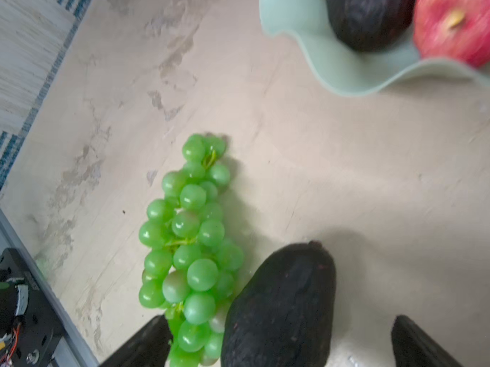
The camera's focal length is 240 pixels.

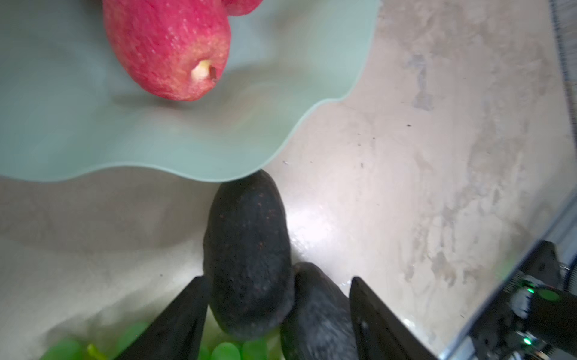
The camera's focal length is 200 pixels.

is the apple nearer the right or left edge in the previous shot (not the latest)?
right
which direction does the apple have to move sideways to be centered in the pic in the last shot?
right
